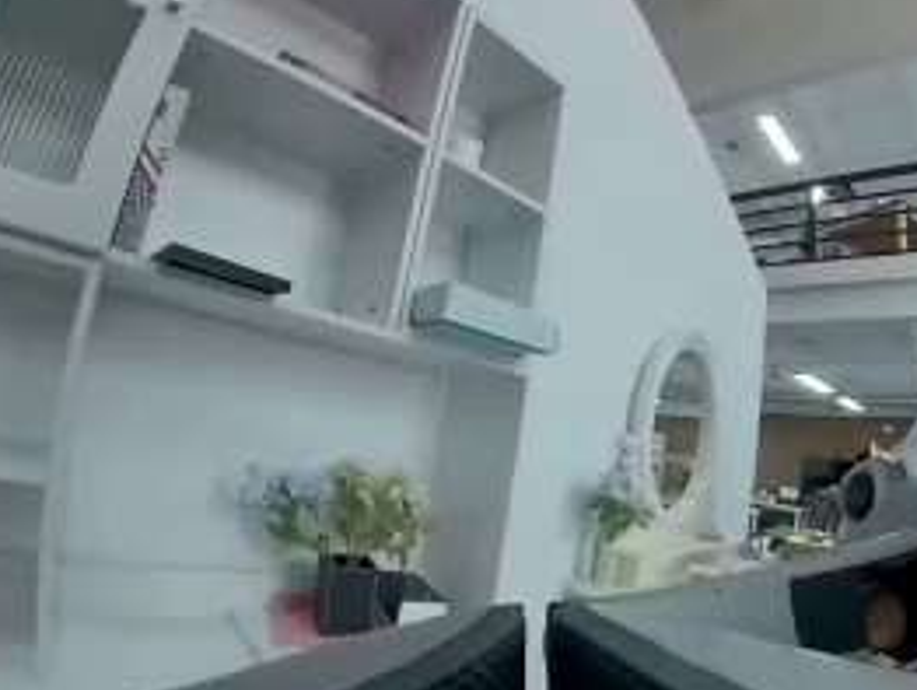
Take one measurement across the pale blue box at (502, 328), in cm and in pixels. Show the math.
Real span: about 26.2 cm
Edge pixels: (410, 297), (556, 346)
Apparent span = sqrt((556 - 410)^2 + (346 - 297)^2) = 154 px
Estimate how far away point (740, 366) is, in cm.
233.4
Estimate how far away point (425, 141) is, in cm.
82.5
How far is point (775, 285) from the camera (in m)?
3.997
